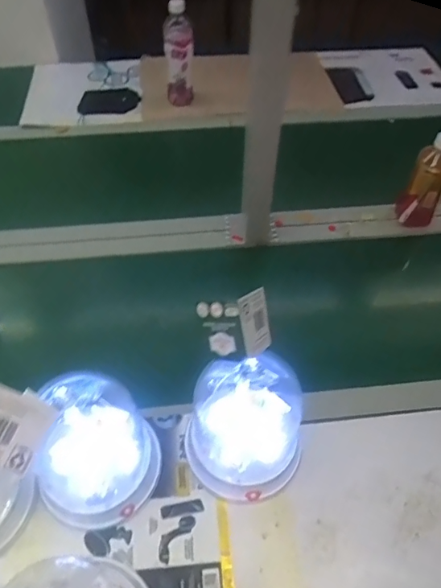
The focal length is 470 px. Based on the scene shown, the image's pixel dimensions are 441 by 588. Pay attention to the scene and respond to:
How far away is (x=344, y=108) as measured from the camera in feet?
4.151

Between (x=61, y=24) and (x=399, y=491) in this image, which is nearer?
(x=399, y=491)

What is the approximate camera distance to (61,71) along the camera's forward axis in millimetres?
1265

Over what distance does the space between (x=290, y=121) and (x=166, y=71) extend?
50.9 cm

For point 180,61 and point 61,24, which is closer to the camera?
point 180,61

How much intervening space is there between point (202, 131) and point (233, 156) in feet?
0.311

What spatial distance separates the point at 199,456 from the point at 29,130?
0.891m

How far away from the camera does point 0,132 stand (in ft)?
3.645

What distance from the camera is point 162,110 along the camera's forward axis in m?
1.187

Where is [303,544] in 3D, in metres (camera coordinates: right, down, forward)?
(0.100, 0.301, 0.566)

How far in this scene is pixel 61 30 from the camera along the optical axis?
4.359ft

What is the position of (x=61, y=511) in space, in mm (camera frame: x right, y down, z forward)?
(-189, 258, 559)

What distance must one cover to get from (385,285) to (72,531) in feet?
2.581

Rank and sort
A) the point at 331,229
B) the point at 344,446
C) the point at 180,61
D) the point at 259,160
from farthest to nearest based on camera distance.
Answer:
the point at 180,61
the point at 331,229
the point at 259,160
the point at 344,446

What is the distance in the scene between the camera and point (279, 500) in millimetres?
591

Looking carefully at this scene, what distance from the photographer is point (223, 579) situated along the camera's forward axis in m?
0.546

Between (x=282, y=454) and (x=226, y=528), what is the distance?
112 mm

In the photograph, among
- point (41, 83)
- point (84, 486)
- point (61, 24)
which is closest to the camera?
point (84, 486)

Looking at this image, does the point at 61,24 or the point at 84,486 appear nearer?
the point at 84,486

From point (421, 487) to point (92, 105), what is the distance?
1.079 meters

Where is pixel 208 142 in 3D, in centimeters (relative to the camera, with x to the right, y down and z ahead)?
(-3.0, -36.8, 114.7)

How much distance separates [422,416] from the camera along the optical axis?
669mm

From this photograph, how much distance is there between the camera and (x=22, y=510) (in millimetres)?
572
